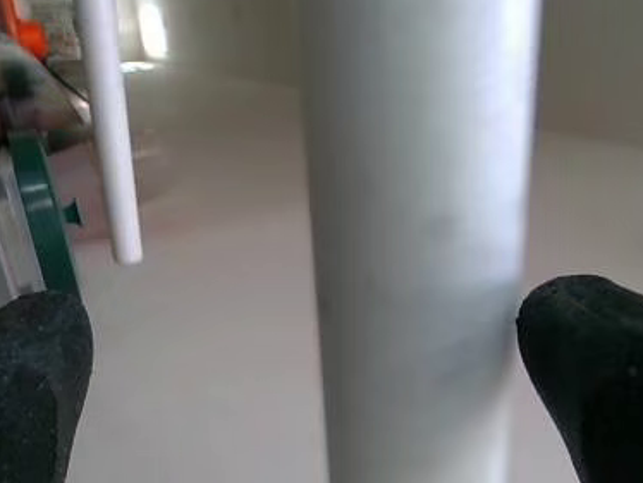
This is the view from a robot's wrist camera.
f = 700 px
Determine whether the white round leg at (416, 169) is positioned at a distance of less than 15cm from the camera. Yep
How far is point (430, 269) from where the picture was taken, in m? ~0.093m
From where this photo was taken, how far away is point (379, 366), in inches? ~3.9in
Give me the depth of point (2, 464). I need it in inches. ~2.6in
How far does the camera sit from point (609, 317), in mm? ~85mm
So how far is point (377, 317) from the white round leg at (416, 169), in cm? ~2.3cm
